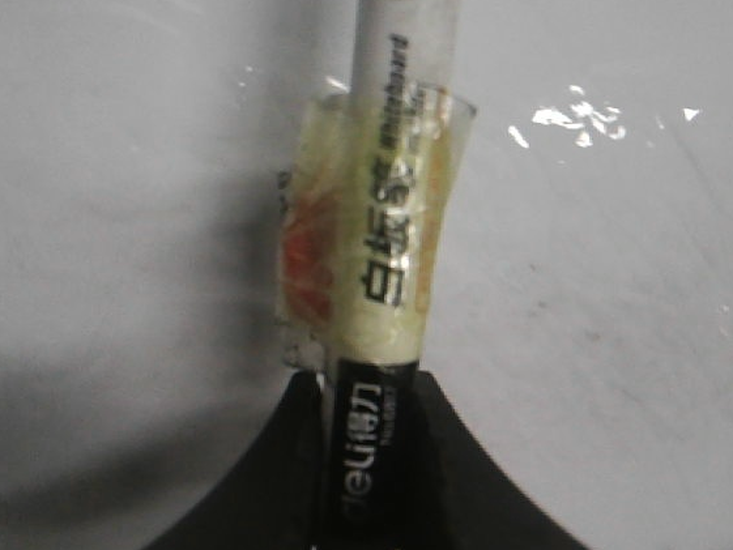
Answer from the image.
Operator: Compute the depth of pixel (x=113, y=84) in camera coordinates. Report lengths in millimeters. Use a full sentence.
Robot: Along the camera's viewing axis, pixel (x=113, y=84) is 123 mm out.
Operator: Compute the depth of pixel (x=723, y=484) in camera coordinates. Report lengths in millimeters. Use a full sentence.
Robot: Along the camera's viewing axis, pixel (x=723, y=484) is 207 mm out.
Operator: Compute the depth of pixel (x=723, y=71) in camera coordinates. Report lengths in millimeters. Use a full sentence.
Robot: Along the camera's viewing axis, pixel (x=723, y=71) is 159 mm out.
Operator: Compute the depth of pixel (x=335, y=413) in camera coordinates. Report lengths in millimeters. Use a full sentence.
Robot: Along the camera's viewing axis, pixel (x=335, y=413) is 97 mm out.
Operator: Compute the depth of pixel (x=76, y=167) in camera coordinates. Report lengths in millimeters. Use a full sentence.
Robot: Along the camera's viewing axis, pixel (x=76, y=167) is 127 mm out.
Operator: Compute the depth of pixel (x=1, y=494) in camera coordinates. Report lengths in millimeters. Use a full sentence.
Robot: Along the camera's viewing axis, pixel (x=1, y=494) is 146 mm out.
